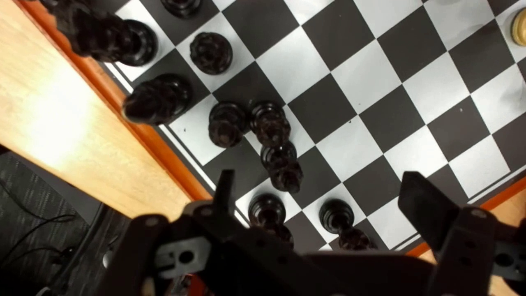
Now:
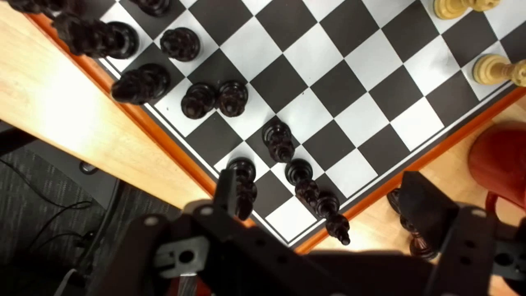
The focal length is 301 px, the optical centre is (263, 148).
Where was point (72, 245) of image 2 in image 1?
[48, 261]
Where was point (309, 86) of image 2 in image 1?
[358, 114]
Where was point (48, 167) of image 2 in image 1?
[31, 175]
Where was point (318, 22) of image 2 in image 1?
[375, 38]
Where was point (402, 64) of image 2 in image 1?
[469, 95]
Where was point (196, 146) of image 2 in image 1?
[214, 177]
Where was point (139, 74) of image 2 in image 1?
[159, 87]
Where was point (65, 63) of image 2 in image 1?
[64, 68]
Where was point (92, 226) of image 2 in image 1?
[72, 242]
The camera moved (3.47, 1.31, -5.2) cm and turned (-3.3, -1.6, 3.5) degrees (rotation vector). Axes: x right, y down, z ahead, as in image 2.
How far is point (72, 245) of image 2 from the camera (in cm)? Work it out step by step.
Match in image 1: (48, 261)
Lens distortion: small
With the camera's turn undone = (48, 261) rotated by (3.3, 1.6, -3.5) degrees = (71, 252)
Parallax in y = 252 - 245 = 7 px, too small to triangulate
Depth ≈ 142.0 cm
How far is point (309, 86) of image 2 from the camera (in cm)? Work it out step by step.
Match in image 1: (358, 114)
Lens distortion: small
With the camera's turn undone = (358, 114) rotated by (3.3, 1.6, -3.5) degrees = (365, 90)
Parallax in x = 365 - 309 = 56 px
Pixels from centre = 365 - 263 = 102 px
Depth = (focal length * move right - pixels from centre * move ahead) / parallax = (301 * 3.47 - 102 * (-5.2)) / 56 = (1044.47 - (-530.4)) / 56 = 1574.87 / 56 = 28.1 cm
